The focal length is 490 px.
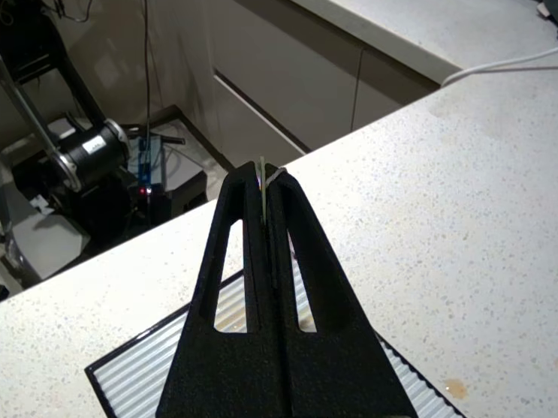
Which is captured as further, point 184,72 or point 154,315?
point 184,72

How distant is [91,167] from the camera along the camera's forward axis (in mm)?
1185

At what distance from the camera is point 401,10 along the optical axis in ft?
2.683

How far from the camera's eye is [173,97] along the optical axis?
190.0 cm

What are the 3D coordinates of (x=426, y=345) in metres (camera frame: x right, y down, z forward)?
(0.120, 0.113, 0.420)

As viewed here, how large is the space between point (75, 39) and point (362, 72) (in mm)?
1095

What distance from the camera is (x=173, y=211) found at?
1431mm

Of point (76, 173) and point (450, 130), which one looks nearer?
point (450, 130)

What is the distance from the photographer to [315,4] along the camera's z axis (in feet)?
2.940

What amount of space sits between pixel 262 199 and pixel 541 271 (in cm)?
43.5

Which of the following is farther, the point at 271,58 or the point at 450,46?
the point at 271,58

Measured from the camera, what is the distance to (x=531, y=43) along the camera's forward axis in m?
0.733

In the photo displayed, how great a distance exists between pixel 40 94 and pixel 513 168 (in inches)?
57.67

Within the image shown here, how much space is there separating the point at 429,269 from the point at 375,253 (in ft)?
0.165

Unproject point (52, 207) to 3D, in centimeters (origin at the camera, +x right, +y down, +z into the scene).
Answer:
(-66.6, -0.4, 137.3)

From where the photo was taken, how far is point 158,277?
1.499 feet

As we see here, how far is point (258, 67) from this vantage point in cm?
122.8

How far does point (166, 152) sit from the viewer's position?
1.498 m

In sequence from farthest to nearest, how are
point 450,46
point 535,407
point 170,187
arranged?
point 170,187
point 450,46
point 535,407

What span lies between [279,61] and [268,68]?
0.065 meters

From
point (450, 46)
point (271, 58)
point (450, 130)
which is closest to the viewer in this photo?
point (450, 130)

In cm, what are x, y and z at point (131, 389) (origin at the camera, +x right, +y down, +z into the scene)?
(-7.2, 8.9, 23.3)

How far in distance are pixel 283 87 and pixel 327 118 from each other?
0.161 metres
